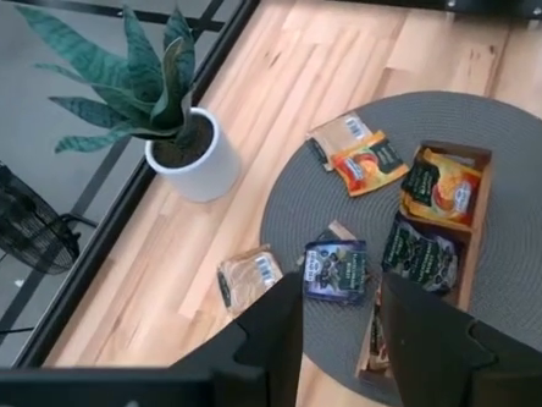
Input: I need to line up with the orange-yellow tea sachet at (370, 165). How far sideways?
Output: Right: 0.064 m.
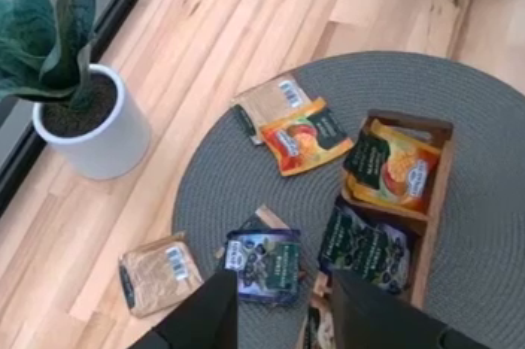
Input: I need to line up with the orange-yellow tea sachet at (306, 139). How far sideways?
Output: Right: 0.051 m.
